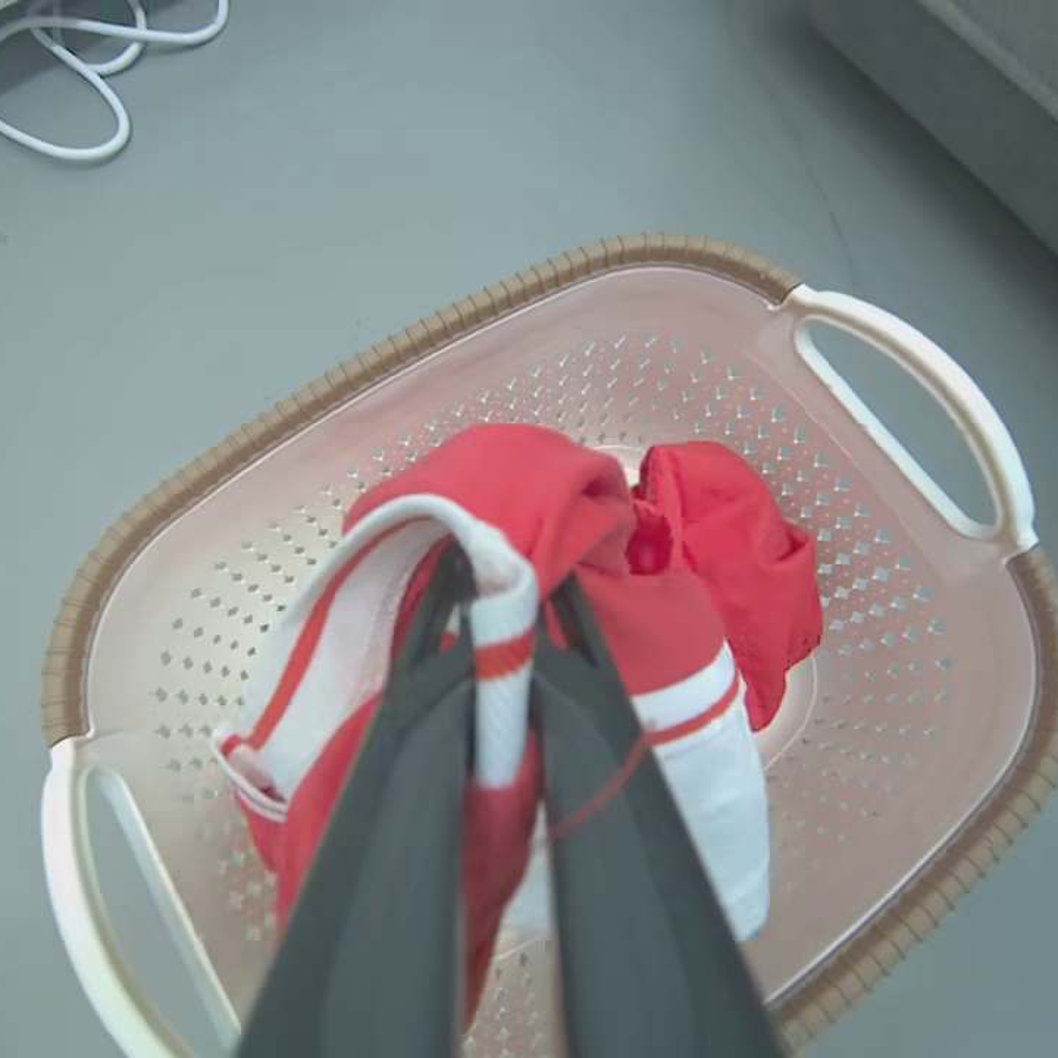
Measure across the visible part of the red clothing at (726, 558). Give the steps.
Real size ≈ 10.3 cm
Edge pixels: (646, 455), (803, 658)
Size in the image = √((803 - 646)² + (658 - 455)²) = 257 px
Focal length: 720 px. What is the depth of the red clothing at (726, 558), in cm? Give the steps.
Depth = focal length · real size / size in the image = 720 · 10.3 / 257 = 28.9 cm
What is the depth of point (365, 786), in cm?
6.5
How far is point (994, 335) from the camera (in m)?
0.416
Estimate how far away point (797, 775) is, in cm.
30.3
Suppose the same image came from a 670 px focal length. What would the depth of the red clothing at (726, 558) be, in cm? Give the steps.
Depth = focal length · real size / size in the image = 670 · 10.3 / 257 = 26.9 cm
